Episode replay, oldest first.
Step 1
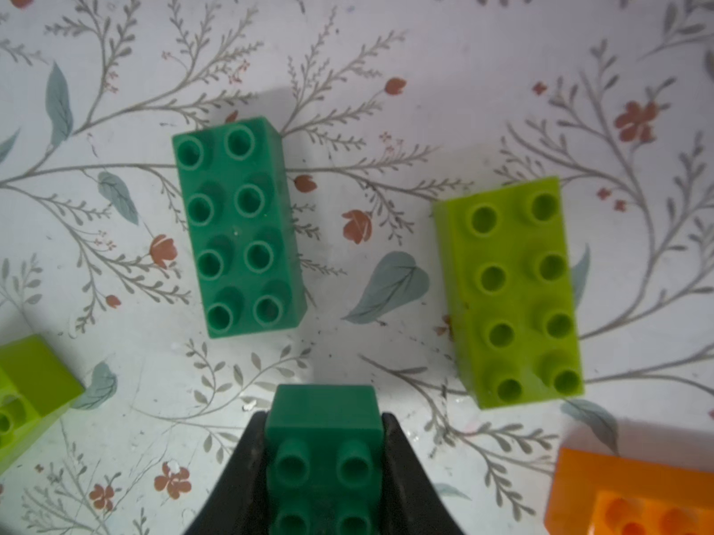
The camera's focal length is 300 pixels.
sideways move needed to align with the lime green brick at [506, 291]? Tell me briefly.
Looks like 5.4 cm right.
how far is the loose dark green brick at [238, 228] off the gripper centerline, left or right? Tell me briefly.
I'd say 2.9 cm left.
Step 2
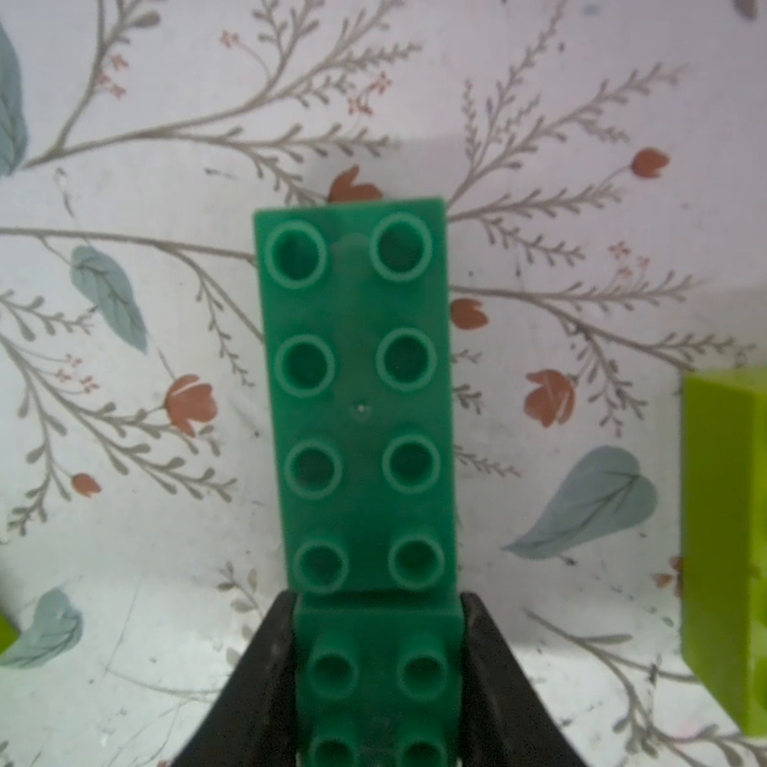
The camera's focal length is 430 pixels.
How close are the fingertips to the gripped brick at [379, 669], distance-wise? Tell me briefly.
Looks like 1.8 cm.
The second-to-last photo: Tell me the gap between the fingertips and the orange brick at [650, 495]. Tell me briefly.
Estimated at 10.5 cm.
